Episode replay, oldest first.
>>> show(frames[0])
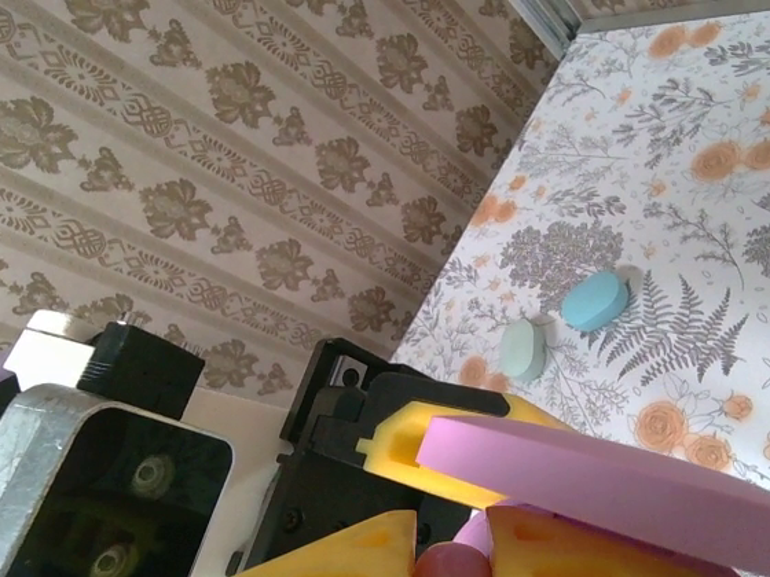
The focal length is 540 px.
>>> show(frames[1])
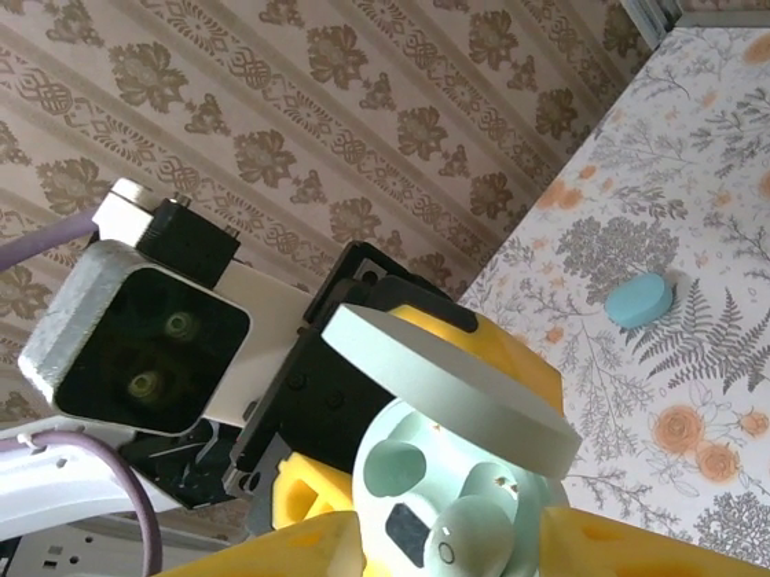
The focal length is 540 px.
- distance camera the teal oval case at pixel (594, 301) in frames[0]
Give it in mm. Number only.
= 471
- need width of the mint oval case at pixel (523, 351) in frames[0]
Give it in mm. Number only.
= 46
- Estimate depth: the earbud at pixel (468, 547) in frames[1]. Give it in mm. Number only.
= 100
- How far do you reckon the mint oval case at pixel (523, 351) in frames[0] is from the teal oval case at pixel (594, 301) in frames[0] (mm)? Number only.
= 82
